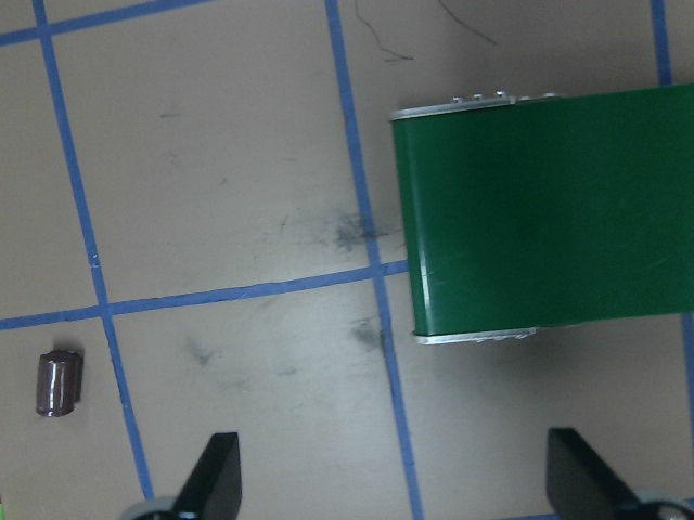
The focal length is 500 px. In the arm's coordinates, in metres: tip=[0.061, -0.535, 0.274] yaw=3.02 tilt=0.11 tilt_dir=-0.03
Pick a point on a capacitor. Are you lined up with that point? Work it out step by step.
Capacitor: pixel (59, 384)
Going straight down, the gripper lands at: (400, 293)
Error right in the picture ≈ -0.292 m
Error up in the picture ≈ -0.077 m
Picture right, in the arm's axes = (cos(yaw), sin(yaw)) = (cos(3.02), sin(3.02)) = (-0.993, 0.121)
Picture up, in the arm's axes = (-sin(yaw), cos(yaw)) = (-0.121, -0.993)
Move = error right * picture right + error up * picture up = -0.292 * (-0.993, 0.121) + (-0.077) * (-0.121, -0.993) = (0.299, 0.041) m
New position = tip + move = (0.061, -0.535) + (0.299, 0.041) = (0.360, -0.494) m
Length of the move = sqrt(0.299^2 + 0.041^2) = 0.302 m
Lined up (within 0.02 m)? 0.302 >= 0.02, so no
